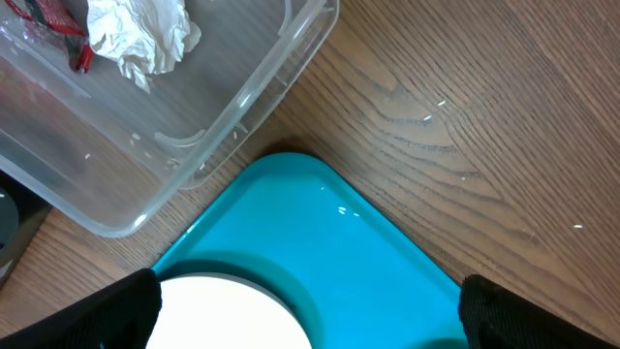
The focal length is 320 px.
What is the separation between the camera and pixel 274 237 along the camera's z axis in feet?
0.887

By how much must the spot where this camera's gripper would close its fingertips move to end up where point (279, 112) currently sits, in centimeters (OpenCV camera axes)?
(-2.5, -8.2, 15.1)

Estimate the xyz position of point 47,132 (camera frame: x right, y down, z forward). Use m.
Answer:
(-0.213, -0.035, 0.251)

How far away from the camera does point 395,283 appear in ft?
0.921

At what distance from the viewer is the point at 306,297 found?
0.286 metres

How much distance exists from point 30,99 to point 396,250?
1.053ft

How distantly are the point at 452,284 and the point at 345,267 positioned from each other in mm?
96

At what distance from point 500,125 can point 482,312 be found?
207mm

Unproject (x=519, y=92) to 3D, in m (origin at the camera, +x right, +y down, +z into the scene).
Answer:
(0.159, -0.064, 0.239)

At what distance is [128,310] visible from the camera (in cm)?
7.9

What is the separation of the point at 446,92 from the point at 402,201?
9.2 cm

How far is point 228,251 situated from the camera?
275mm

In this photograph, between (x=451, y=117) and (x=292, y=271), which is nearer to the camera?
(x=451, y=117)

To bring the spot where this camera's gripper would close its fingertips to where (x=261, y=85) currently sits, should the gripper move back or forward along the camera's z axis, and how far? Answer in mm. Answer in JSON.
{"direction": "forward", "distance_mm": 131}

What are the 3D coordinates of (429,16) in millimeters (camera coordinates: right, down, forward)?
(85, -115, 227)

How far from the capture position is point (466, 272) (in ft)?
0.920

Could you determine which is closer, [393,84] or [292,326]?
[393,84]

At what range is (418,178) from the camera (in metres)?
0.259

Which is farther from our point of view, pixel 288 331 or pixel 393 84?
pixel 288 331

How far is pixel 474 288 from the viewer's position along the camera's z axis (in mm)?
88

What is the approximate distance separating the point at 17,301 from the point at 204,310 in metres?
0.184

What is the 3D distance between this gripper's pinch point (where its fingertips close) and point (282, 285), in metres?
0.201

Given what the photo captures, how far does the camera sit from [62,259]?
0.282m

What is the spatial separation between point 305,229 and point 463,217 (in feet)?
0.442

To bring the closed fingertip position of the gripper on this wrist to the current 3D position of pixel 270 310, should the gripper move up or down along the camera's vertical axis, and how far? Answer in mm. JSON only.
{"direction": "down", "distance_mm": 83}
